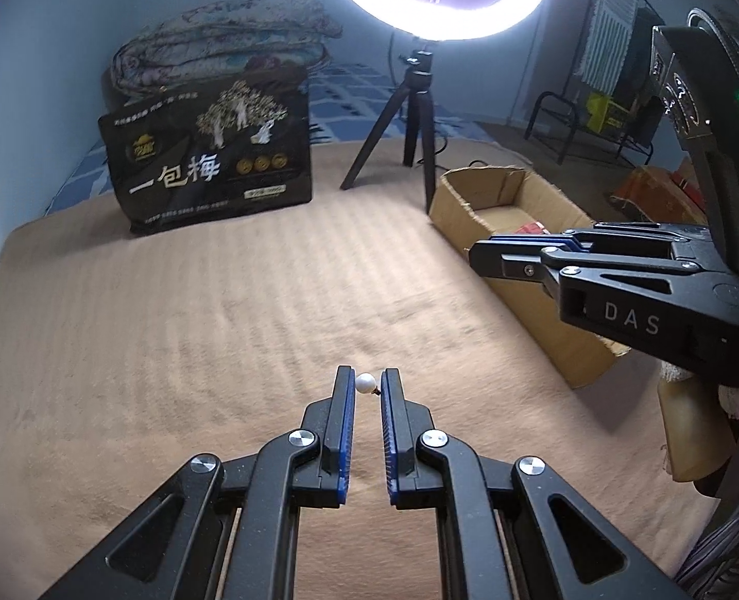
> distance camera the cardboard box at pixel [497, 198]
39.6 centimeters
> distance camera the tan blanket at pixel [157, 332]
23.0 centimeters
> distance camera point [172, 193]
29.6 centimeters
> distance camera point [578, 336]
21.5 centimeters
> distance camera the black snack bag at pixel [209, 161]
29.4 centimeters
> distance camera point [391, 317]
27.1 centimeters
